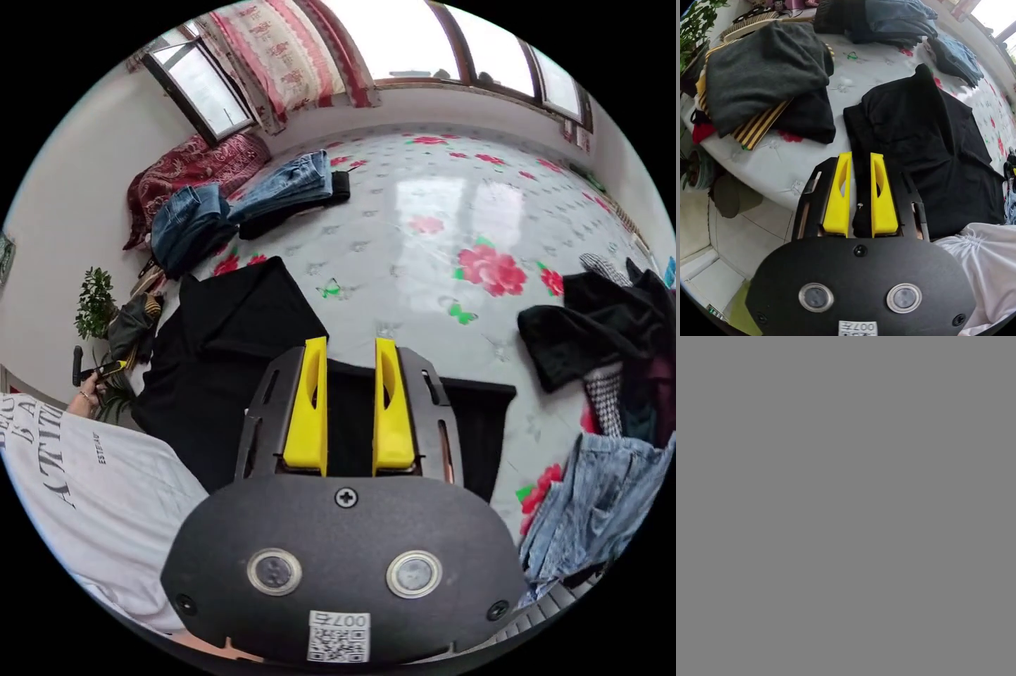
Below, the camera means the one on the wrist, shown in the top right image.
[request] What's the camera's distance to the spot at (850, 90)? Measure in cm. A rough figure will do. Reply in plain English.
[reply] Its depth is about 31 cm.
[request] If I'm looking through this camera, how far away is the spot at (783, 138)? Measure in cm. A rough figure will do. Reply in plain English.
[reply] I'd say 28 cm.
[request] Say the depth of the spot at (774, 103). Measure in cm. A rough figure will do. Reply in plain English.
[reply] Depth: 20 cm.
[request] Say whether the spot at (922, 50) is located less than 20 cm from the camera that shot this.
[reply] No.
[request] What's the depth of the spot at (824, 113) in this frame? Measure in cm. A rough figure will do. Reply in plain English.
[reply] Estimated at 27 cm.
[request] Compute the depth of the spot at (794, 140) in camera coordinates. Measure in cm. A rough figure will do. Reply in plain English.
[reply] Its depth is about 28 cm.
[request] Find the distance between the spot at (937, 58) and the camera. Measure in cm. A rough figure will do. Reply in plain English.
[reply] Approximately 36 cm.
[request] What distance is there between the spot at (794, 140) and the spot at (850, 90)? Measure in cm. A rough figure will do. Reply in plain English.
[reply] It's about 21 cm.
